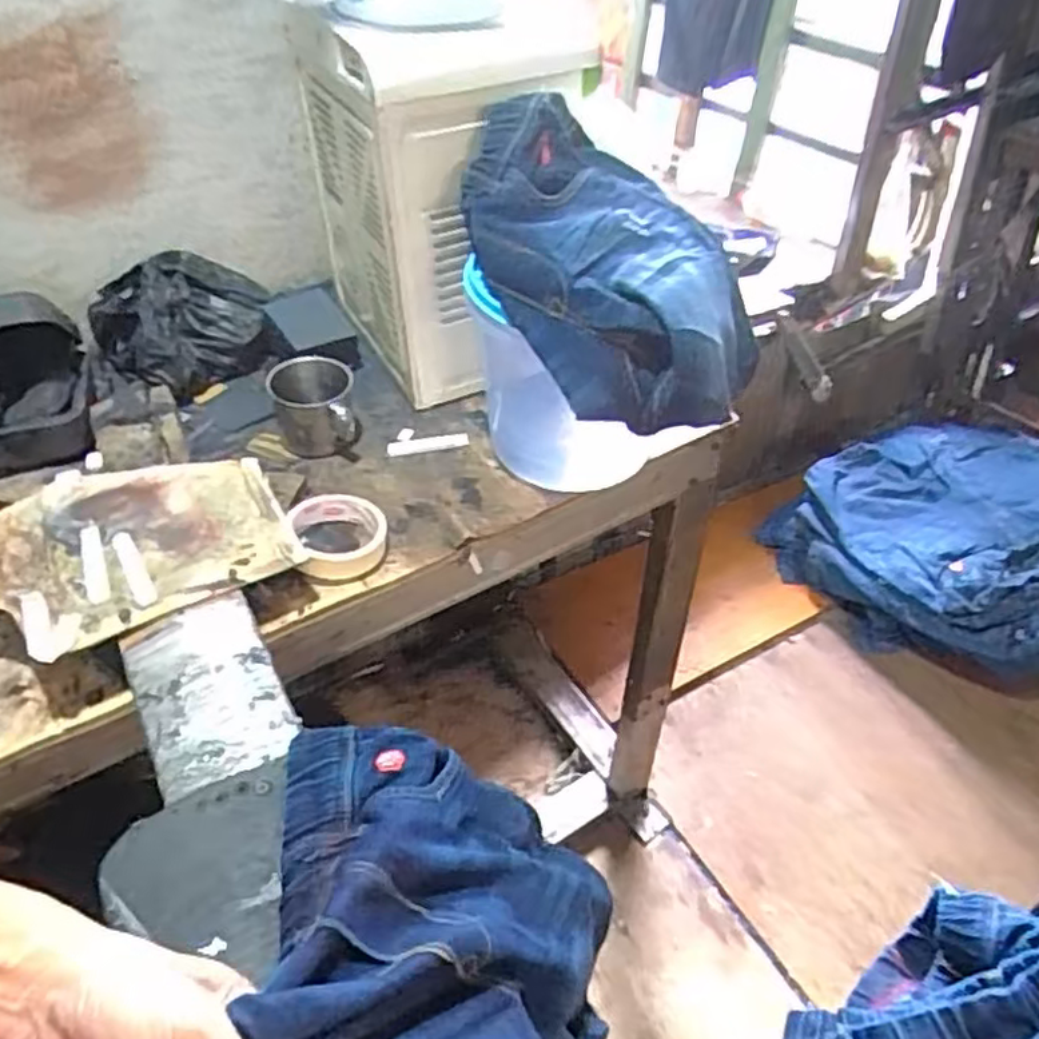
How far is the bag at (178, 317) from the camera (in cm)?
93.5
